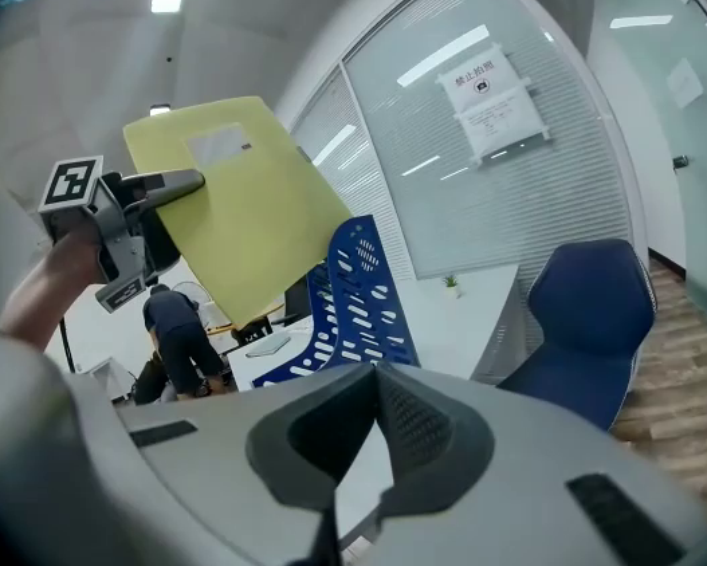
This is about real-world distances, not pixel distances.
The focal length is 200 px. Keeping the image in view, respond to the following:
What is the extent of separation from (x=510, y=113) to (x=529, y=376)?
101.2 centimetres

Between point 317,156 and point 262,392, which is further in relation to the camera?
point 317,156

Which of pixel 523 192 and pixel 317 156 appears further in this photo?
pixel 317 156

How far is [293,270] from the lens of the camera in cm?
24.8

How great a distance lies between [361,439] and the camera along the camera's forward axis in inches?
3.64

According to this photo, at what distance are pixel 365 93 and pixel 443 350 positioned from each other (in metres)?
1.434

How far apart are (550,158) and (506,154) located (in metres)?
0.181

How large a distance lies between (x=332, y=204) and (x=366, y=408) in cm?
28.2

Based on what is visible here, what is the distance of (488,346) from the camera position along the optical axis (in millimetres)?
348

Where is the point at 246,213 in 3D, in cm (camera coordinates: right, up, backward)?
(-13.3, 8.2, -22.9)

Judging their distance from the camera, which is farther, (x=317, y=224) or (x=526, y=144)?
(x=526, y=144)

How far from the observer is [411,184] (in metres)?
0.974

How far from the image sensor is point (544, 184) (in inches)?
20.91

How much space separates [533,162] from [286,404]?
99.1 cm

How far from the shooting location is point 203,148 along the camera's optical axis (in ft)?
0.679

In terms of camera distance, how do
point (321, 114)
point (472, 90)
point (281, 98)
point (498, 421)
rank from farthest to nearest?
point (281, 98)
point (321, 114)
point (472, 90)
point (498, 421)

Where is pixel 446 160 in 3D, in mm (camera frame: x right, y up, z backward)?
(427, 575, -792)

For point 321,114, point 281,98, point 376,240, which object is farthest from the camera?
point 281,98

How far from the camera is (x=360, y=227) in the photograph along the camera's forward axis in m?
0.304

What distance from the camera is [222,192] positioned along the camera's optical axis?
21.6cm

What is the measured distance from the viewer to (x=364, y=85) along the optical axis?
36.84 inches

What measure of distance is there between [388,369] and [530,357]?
0.866 m

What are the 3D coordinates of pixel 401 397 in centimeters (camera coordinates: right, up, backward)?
(2.0, -5.0, -8.1)
